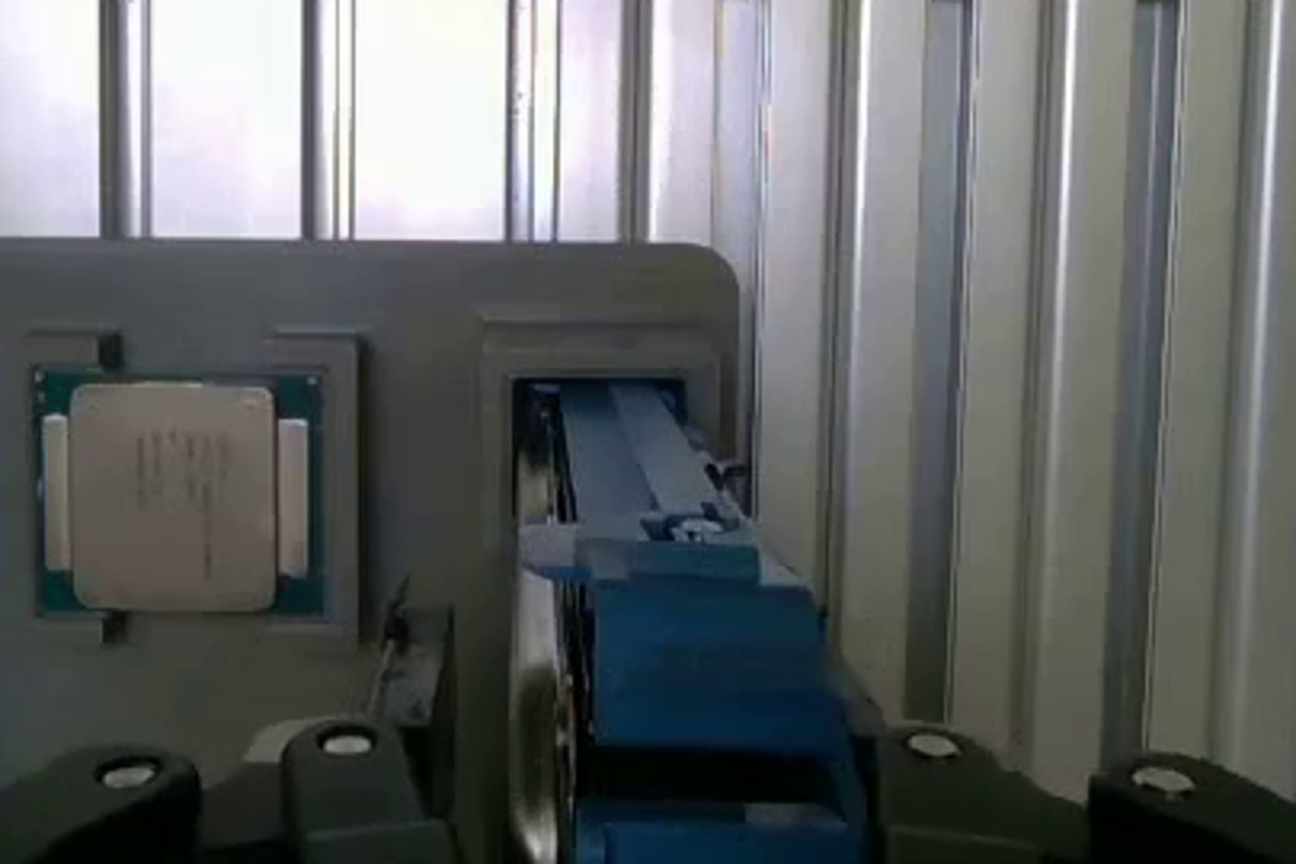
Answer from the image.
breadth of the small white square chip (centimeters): 3.6
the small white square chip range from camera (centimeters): 22.3
